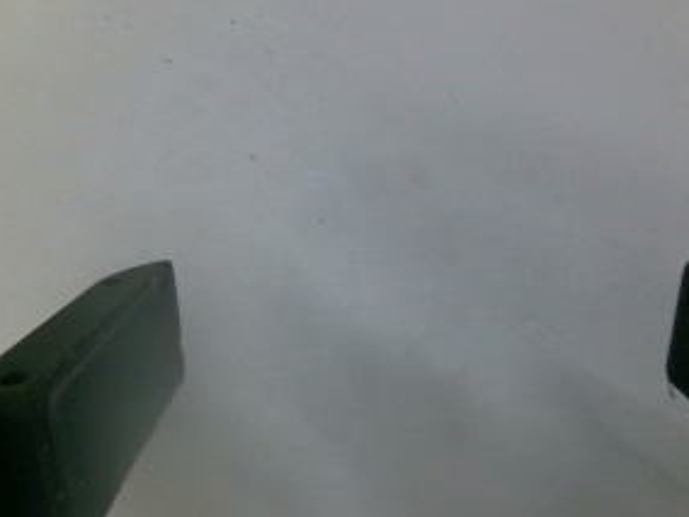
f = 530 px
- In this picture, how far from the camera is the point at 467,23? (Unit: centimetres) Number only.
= 17.7
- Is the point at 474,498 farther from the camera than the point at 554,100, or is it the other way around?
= point at 554,100
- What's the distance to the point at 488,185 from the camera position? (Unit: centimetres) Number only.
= 14.6
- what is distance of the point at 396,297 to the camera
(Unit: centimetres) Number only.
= 13.4
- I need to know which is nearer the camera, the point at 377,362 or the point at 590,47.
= point at 377,362
